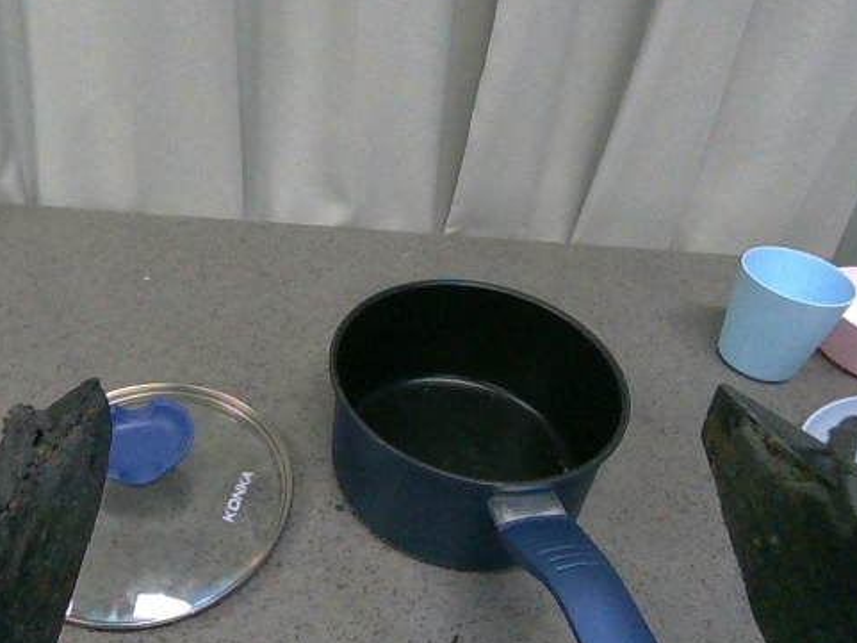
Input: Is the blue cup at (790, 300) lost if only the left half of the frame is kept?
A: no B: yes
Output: B: yes
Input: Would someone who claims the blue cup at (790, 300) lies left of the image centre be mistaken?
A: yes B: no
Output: A: yes
